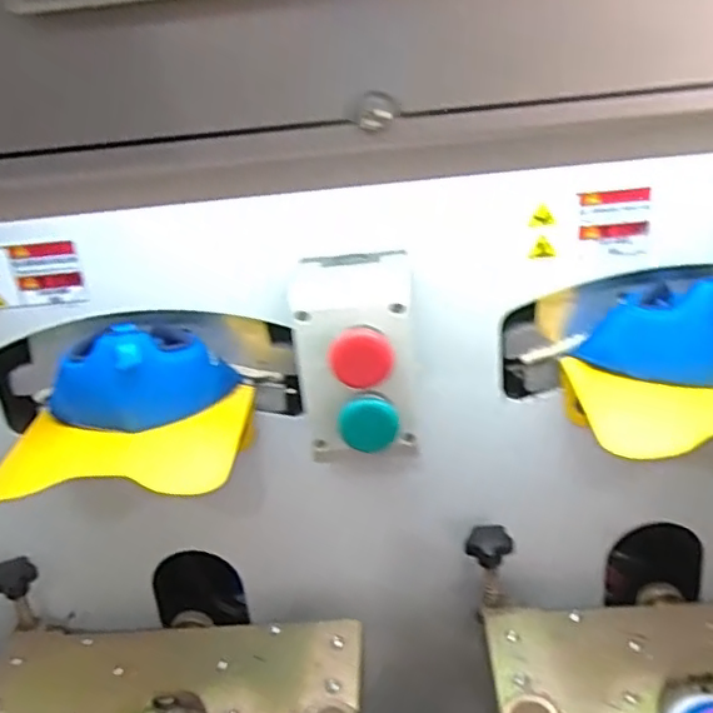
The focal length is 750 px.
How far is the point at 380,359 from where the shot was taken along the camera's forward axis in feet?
1.48

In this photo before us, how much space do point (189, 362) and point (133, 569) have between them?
223 millimetres

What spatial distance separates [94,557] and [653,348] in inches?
18.23

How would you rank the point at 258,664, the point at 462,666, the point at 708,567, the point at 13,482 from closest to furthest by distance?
1. the point at 13,482
2. the point at 258,664
3. the point at 708,567
4. the point at 462,666

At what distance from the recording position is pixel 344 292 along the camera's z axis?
47.5 centimetres

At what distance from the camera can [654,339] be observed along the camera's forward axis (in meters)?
0.48

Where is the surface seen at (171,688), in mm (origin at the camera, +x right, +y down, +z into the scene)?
(-135, 244, 553)

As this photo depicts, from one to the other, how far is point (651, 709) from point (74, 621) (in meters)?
0.47

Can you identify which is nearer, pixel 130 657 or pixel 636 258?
pixel 636 258

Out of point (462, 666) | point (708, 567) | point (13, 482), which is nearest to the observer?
point (13, 482)

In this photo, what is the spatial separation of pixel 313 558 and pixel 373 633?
90mm

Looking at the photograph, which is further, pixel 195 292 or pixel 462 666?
pixel 462 666

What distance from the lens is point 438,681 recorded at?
693mm

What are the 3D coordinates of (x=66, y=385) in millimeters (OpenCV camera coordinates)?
(-194, 20, 504)

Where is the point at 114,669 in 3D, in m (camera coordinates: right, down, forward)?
(-0.178, 0.231, 0.555)

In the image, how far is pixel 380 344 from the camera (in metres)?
0.45

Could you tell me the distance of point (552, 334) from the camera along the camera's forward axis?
0.55 m

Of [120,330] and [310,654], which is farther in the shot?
[310,654]

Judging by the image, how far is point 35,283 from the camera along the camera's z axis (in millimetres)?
527

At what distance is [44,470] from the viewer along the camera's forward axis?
0.50 m

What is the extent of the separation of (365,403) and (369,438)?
0.91 inches

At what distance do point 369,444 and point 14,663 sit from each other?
1.129 ft

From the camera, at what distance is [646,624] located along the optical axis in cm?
55.3
